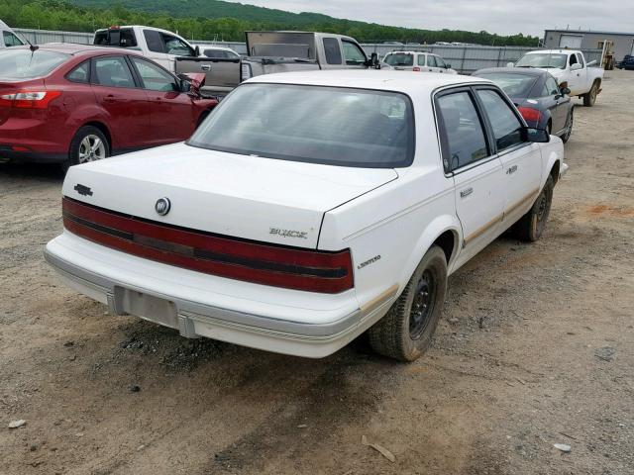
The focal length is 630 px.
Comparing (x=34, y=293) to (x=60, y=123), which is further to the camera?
(x=60, y=123)

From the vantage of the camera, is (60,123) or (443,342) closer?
(443,342)

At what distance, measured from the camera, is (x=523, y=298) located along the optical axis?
4918 mm

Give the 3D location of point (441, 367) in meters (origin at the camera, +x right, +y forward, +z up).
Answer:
(0.74, 3.76, -0.77)

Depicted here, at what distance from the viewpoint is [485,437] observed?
3098 millimetres

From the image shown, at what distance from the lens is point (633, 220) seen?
7.31 metres

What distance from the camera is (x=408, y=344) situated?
3.67 m

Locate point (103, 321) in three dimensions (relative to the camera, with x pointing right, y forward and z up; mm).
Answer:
(-1400, 4152, -549)

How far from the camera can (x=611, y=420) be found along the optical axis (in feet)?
10.8

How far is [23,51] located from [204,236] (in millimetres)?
6043

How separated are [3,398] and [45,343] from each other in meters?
0.59

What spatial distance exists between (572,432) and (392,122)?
195 cm

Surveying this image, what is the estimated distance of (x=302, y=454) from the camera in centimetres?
292

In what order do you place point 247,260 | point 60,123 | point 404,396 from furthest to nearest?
point 60,123 > point 404,396 > point 247,260

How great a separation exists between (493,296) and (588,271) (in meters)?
1.20

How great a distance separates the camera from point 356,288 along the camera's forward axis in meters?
2.92

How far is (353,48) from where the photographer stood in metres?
14.2

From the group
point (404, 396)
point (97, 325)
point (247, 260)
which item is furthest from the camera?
point (97, 325)

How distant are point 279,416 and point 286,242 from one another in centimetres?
98

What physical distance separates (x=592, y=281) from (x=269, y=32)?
9.28 meters

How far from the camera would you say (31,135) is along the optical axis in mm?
6996

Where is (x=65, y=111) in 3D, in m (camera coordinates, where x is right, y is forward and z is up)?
(-2.86, 7.21, 1.44)

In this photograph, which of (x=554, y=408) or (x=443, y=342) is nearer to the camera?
(x=554, y=408)
